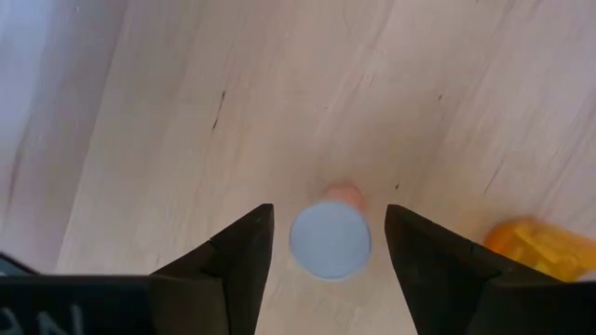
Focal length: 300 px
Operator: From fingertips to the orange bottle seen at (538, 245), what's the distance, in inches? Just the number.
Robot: 3.9
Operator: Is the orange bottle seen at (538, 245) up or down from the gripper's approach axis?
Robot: down
